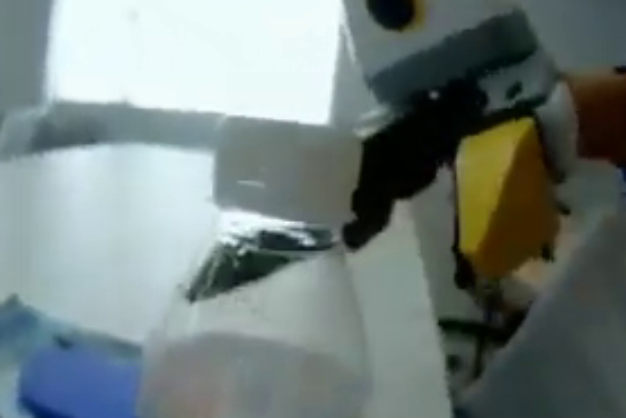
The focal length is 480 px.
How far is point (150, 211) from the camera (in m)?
0.784
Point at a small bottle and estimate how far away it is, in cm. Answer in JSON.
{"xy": [258, 378], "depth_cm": 9.3}
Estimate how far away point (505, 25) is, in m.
0.144
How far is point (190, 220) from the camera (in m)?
0.750
